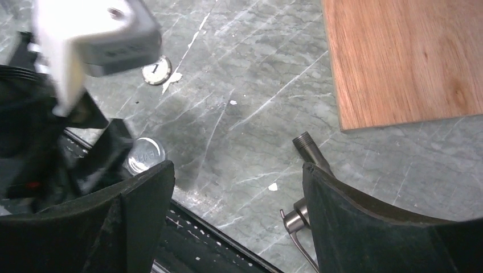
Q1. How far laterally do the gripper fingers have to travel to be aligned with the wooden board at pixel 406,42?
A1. 6.7 inches to the right

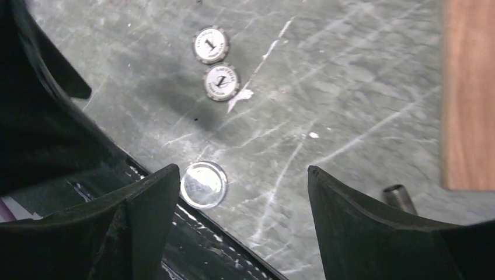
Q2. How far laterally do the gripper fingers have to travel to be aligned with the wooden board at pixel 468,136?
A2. 7.5 inches to the right

